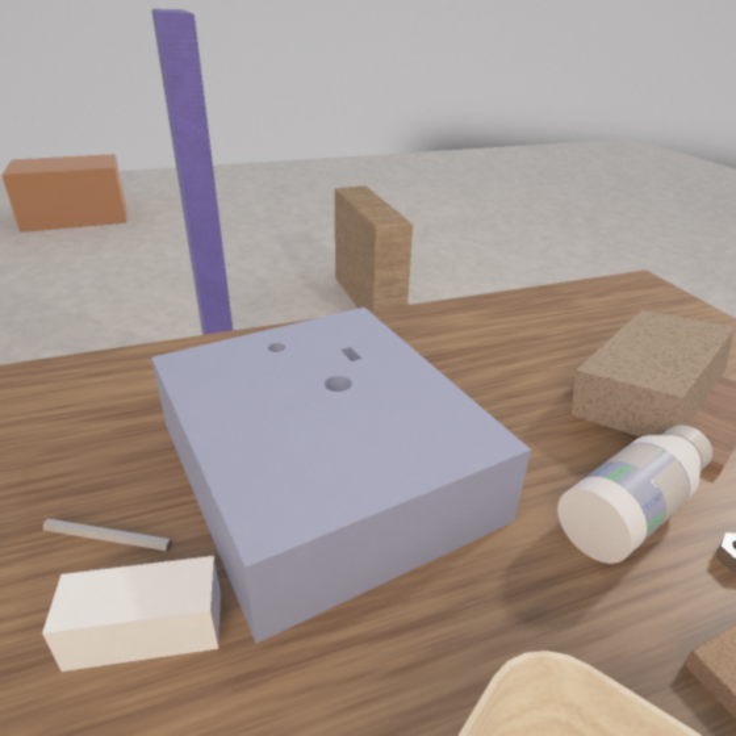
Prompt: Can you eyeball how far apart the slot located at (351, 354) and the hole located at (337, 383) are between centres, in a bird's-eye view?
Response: About 35 millimeters

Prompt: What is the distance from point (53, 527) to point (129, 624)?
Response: About 104 millimeters

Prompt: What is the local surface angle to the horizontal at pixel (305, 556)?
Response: About 90°

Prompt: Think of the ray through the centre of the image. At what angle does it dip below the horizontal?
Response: About 33°

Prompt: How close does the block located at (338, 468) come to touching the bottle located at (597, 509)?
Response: About 21 millimeters

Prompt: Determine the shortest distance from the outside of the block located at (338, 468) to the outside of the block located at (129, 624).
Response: About 7 millimeters

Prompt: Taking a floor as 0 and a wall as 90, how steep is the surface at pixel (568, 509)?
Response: About 90°

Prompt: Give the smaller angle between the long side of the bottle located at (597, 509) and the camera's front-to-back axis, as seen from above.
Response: About 50°

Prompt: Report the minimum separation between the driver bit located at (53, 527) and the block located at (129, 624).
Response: About 29 millimeters

